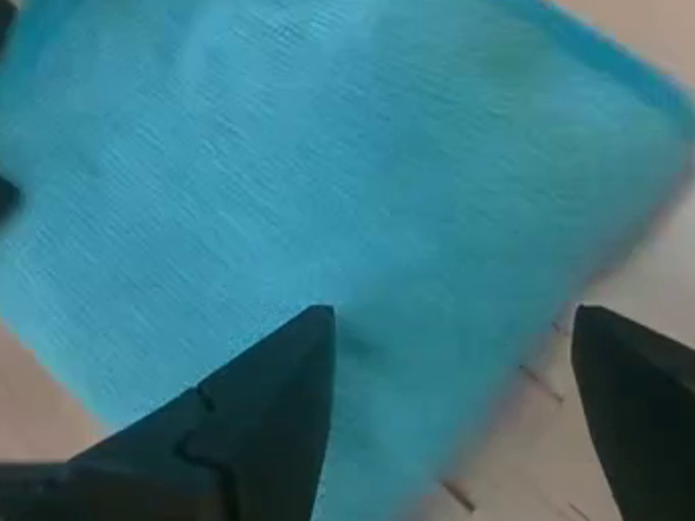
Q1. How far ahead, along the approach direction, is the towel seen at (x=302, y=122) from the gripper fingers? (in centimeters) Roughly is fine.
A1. 4 centimeters

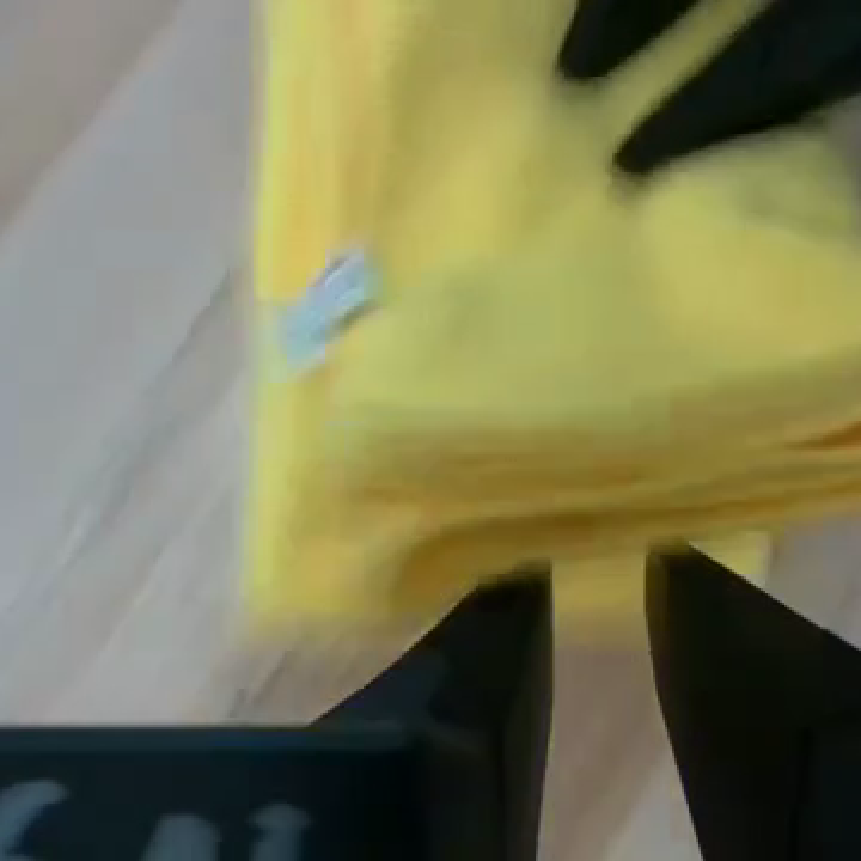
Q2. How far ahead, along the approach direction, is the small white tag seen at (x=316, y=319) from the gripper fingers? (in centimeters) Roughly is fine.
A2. 3 centimeters

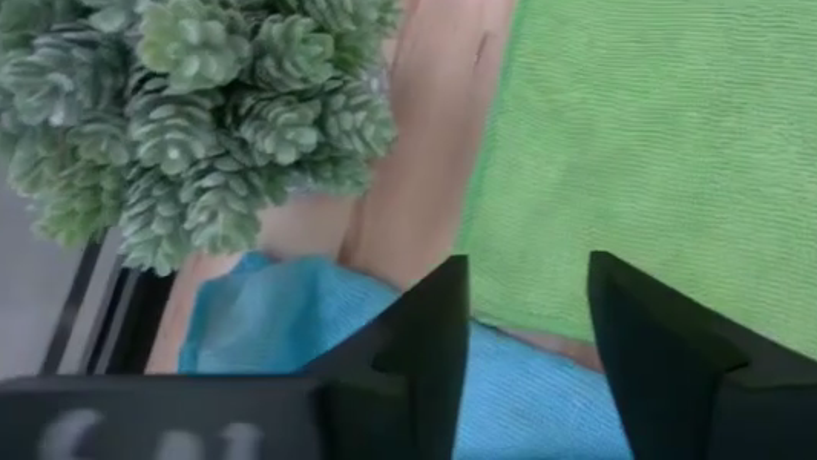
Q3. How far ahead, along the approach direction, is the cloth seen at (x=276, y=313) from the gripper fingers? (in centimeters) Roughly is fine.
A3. 6 centimeters

